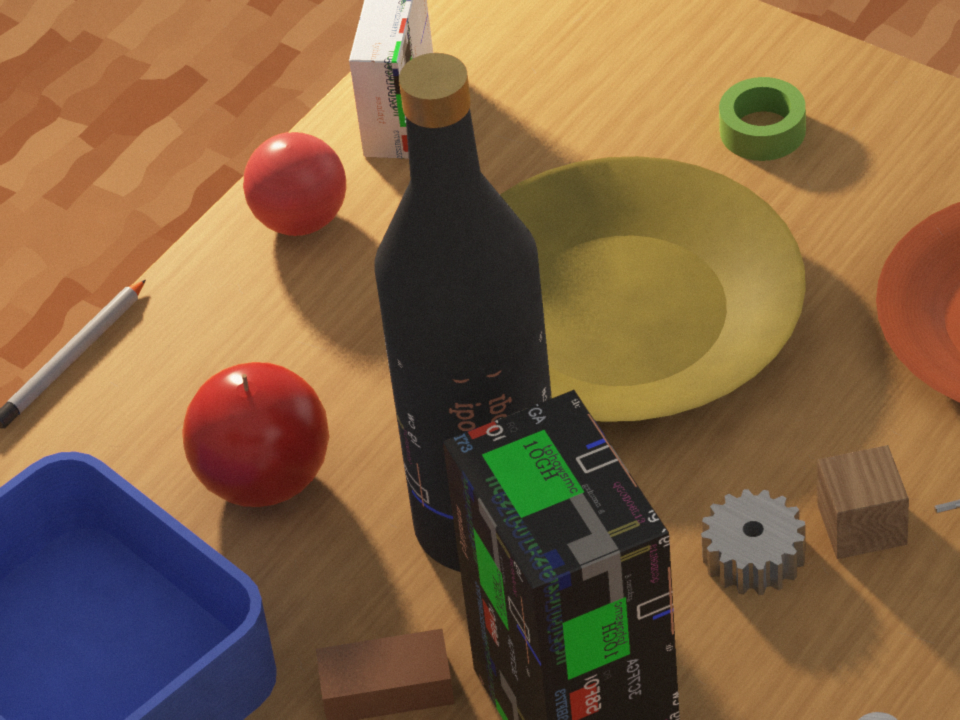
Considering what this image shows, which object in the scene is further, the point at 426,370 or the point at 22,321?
the point at 22,321

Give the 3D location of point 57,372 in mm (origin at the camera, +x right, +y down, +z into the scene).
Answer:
(-225, 7, 1662)

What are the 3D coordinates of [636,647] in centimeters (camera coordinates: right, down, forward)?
(7.0, 12.8, 139.1)

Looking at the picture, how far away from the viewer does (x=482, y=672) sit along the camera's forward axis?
1496 millimetres

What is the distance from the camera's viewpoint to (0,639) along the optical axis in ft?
5.075

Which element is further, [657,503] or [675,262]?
[675,262]

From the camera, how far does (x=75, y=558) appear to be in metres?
1.578

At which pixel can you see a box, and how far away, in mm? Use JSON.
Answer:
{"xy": [380, 68], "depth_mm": 1711}

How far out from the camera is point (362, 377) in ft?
5.414

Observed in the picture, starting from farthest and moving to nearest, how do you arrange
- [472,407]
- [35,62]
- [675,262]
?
[35,62]
[675,262]
[472,407]

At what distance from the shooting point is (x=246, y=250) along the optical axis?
172.1 cm

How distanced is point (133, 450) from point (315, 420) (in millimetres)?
118

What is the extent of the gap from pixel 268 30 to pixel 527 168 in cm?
132.3

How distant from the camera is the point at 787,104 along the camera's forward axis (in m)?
1.747

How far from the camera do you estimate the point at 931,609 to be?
4.976 feet

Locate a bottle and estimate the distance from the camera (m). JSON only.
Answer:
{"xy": [453, 296], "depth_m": 1.412}

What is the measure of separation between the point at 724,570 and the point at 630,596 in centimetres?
17.1

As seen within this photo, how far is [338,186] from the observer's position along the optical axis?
5.575ft

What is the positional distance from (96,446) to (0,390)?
1127 millimetres
